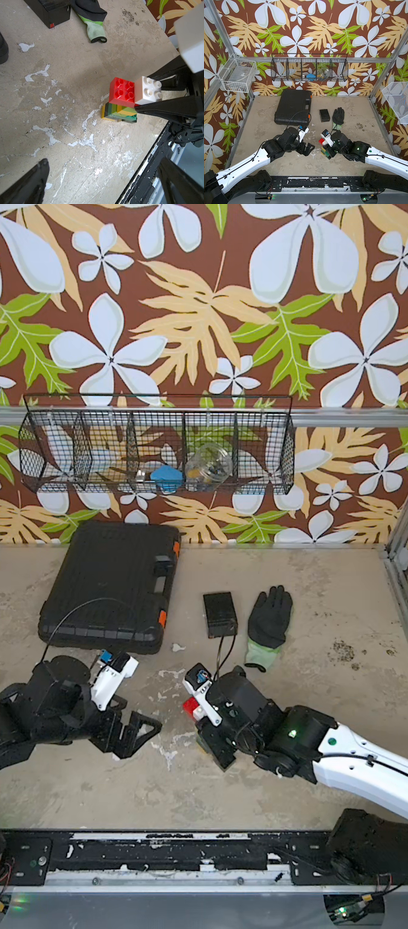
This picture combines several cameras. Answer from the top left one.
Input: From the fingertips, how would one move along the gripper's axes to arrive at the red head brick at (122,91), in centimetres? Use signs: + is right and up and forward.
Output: [2.1, 2.6, 8.5]
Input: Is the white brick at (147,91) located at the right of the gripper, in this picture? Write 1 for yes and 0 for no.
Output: 1
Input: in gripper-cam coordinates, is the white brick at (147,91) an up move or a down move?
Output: up
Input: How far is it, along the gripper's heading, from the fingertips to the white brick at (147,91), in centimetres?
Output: 7.4
